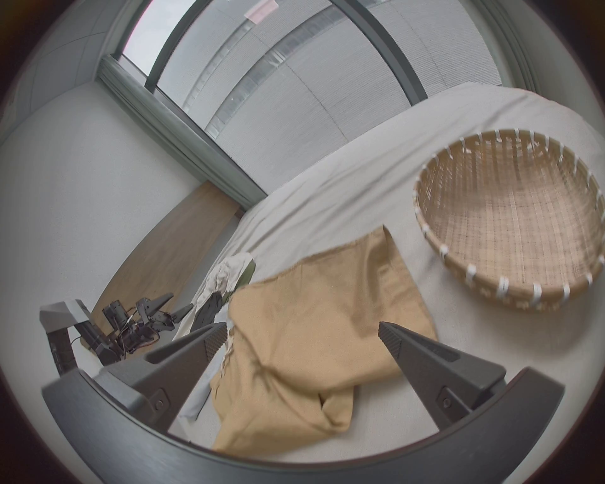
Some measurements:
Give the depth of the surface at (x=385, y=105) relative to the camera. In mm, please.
Close to 794mm.

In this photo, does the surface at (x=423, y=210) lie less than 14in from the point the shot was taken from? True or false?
True

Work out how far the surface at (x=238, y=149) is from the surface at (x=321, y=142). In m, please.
That's roughly 0.685m.

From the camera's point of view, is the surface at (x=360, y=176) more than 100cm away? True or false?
False

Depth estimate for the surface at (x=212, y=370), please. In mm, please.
I'd say 329mm.

